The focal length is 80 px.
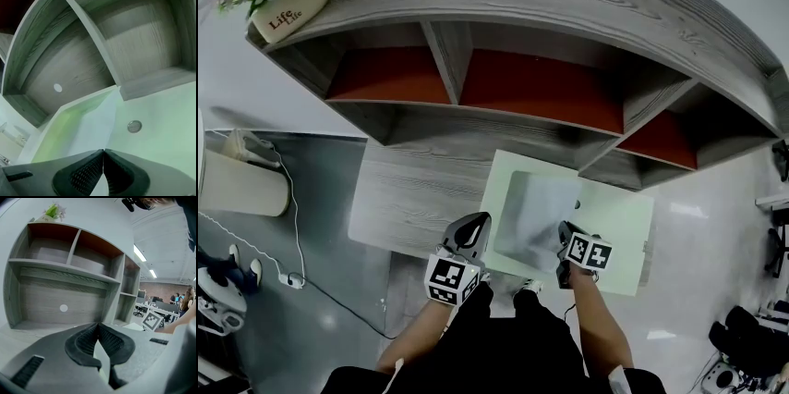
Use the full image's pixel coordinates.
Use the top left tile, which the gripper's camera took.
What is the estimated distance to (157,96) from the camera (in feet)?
0.534

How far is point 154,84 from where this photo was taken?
0.669ft

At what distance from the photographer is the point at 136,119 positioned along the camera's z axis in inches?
5.78

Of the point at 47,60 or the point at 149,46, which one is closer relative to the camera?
the point at 149,46

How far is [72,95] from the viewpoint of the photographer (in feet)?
1.357

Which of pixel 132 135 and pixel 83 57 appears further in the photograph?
pixel 83 57

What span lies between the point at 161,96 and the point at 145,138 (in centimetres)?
11.1

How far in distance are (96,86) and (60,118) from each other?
7.77 inches

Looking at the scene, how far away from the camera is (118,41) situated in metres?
0.235

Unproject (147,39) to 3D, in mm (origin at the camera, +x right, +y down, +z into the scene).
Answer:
(156, -197, 208)

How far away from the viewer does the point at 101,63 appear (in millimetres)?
292

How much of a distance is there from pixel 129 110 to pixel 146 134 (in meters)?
0.069

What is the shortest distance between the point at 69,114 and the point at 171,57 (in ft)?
1.380

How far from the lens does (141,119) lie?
0.141 metres

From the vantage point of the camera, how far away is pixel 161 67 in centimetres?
24.4

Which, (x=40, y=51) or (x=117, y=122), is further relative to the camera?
(x=40, y=51)

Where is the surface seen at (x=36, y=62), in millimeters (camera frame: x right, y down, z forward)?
(-287, -173, 323)
